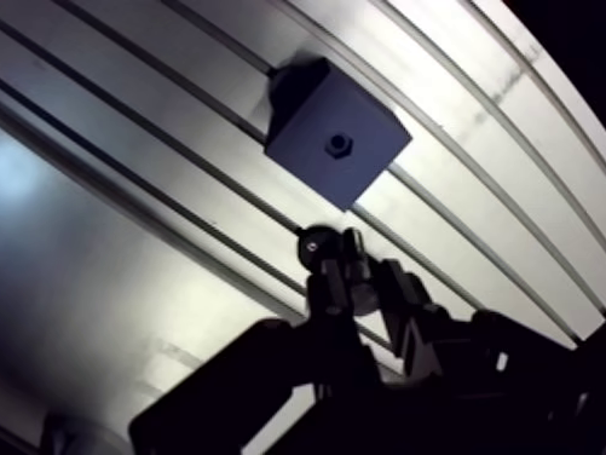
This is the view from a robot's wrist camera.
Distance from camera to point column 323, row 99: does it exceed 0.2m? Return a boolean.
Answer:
True
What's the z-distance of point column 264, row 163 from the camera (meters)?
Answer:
0.396m
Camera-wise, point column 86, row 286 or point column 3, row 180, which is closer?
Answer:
Point column 3, row 180
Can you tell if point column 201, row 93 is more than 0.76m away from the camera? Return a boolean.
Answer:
False
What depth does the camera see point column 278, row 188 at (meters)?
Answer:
0.406m
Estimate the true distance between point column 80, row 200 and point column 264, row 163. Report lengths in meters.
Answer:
0.175m
